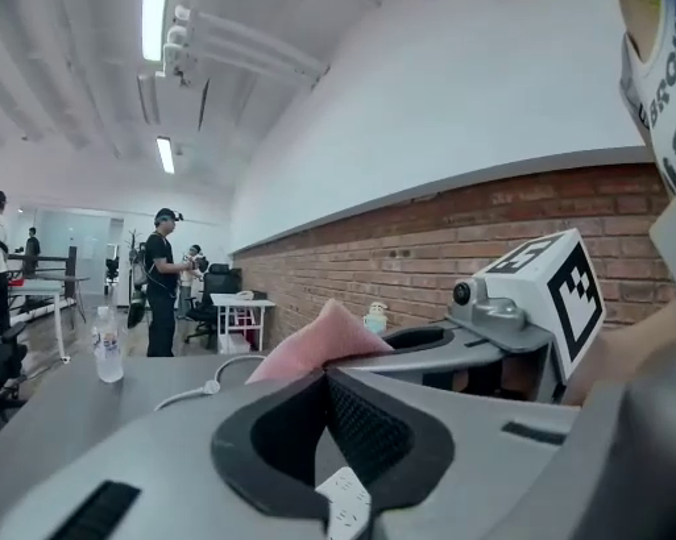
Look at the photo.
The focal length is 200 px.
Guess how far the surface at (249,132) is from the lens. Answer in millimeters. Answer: I'd estimate 2615 millimeters.
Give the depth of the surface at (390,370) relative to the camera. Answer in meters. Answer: The depth is 0.096 meters.
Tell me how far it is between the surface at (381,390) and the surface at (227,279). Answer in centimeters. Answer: About 338.4 centimeters, straight-line.
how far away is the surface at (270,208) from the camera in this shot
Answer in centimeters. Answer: It's about 200.7 centimeters away.
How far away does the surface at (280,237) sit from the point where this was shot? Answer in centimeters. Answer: Somewhere near 196.6 centimeters.
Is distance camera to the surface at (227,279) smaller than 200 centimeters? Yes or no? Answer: no
